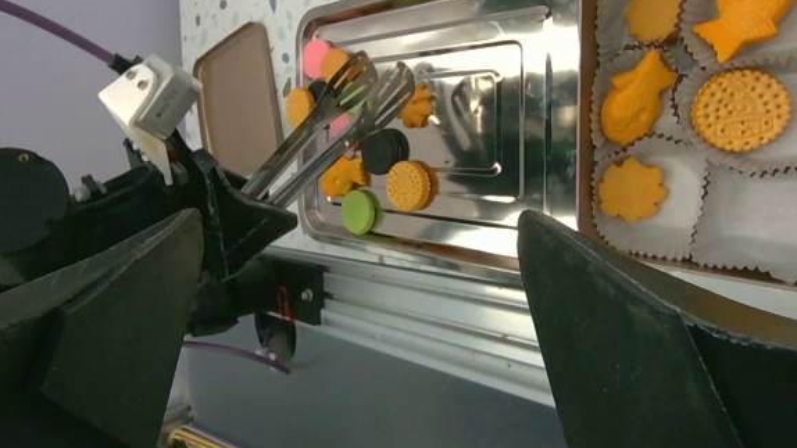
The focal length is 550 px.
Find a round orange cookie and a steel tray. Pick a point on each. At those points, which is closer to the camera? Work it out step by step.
Round orange cookie: at (743, 107), depth ≈ 30.9 cm
Steel tray: at (486, 32), depth ≈ 45.5 cm
Depths: 30.9 < 45.5
Answer: round orange cookie
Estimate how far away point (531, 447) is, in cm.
43.5
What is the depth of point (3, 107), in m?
0.735
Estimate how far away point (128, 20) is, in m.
0.859
